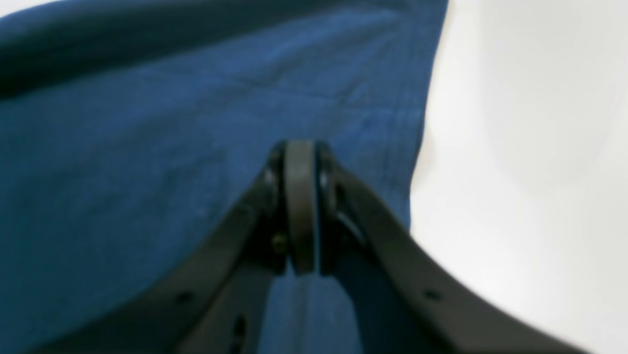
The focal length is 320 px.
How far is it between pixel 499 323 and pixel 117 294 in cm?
17.7

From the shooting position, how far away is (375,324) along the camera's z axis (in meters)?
0.072

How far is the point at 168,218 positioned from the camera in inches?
6.73

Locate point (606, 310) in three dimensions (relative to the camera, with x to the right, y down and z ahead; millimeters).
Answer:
(169, 77, 178)

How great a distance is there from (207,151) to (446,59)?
0.513 feet

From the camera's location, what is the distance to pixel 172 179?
6.90 inches

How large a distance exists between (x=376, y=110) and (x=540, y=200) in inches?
4.40

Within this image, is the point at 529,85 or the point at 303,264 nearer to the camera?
the point at 303,264

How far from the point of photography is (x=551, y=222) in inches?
7.30

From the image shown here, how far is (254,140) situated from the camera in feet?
0.597

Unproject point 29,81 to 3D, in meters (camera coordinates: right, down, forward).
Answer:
(-0.160, -0.054, 0.176)

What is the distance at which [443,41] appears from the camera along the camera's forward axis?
0.203 meters

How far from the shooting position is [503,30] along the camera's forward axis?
206 millimetres

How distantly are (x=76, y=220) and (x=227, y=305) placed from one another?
154 mm

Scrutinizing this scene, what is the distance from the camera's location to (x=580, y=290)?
179 millimetres

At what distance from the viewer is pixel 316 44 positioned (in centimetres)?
19.2

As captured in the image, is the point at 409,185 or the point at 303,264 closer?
the point at 303,264

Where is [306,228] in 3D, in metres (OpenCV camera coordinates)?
(-0.002, 0.015, 0.093)

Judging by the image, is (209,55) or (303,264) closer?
(303,264)

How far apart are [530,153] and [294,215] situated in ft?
0.563

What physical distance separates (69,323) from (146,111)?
0.119 meters
